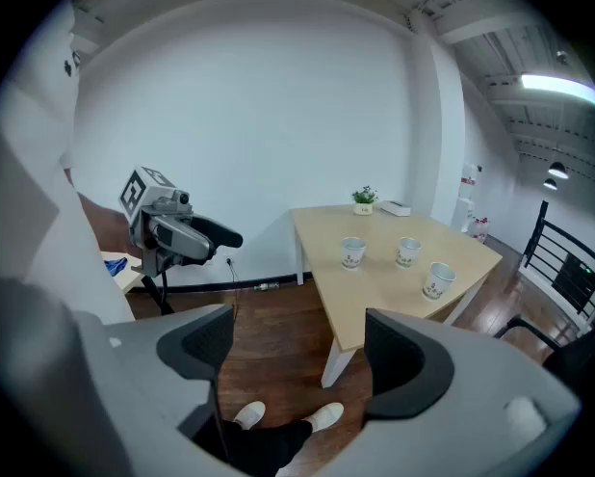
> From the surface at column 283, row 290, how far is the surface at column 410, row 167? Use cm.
174.8
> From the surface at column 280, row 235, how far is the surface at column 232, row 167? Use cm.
66.9
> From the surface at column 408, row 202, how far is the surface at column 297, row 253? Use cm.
125.6
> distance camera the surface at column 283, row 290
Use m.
1.415
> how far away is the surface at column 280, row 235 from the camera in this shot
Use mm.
1246
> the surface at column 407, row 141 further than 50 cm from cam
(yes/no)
Yes.
